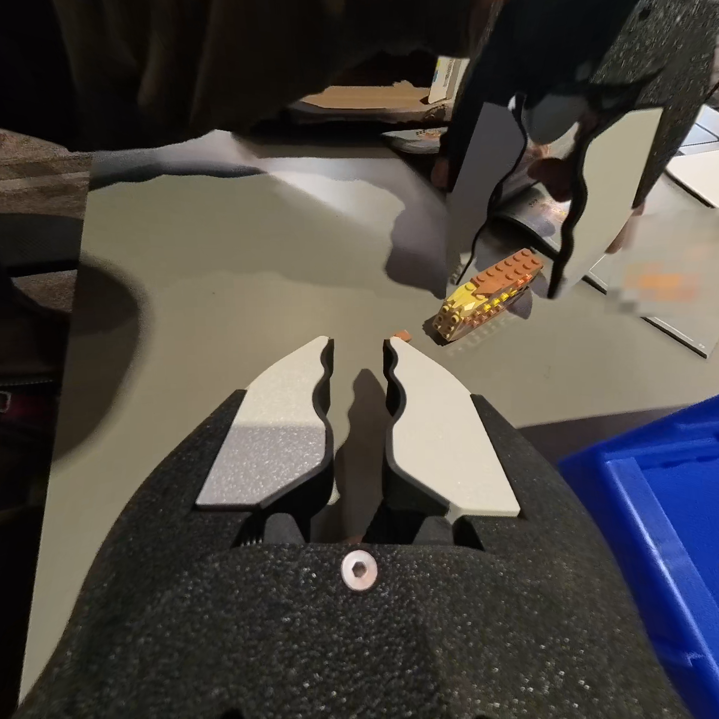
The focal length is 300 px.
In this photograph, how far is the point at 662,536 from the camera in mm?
106

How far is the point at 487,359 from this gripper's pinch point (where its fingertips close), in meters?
0.100

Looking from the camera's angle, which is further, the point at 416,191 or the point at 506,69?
the point at 416,191

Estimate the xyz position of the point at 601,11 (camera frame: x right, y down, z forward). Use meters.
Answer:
(0.098, -0.141, 0.122)

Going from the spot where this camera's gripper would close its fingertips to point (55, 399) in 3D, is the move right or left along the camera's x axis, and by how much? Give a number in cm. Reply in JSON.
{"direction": "left", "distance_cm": 17.3}

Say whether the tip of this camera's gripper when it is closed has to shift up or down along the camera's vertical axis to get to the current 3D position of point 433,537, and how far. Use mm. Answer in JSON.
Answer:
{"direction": "down", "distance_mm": 43}

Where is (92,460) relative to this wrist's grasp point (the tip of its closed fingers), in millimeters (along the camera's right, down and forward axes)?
(-134, 59, 8)

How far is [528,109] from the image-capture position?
0.153 m

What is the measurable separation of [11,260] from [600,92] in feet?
1.675

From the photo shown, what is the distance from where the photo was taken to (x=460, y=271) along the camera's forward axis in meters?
0.193

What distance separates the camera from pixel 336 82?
377 mm

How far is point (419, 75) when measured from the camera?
0.384 metres

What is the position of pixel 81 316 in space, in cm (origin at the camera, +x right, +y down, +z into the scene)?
(-17.7, -2.7, 19.2)

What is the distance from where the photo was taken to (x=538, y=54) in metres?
0.133

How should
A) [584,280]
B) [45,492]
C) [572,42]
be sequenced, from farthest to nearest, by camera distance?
[584,280], [45,492], [572,42]

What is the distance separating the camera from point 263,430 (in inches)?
3.16

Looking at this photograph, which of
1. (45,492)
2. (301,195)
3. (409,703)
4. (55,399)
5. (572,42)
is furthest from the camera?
(301,195)

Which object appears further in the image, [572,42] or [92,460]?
[92,460]

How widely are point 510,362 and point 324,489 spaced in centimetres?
16.6

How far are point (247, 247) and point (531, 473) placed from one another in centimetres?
23.4

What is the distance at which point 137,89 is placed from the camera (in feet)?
0.666

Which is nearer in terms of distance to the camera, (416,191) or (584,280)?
(584,280)

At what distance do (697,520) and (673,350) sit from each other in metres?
0.114

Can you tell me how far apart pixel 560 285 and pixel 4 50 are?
34.9 cm

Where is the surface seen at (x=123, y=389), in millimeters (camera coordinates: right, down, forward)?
(-134, 17, 171)

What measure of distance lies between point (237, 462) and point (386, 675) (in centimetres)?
4.9

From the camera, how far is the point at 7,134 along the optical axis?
156.8cm
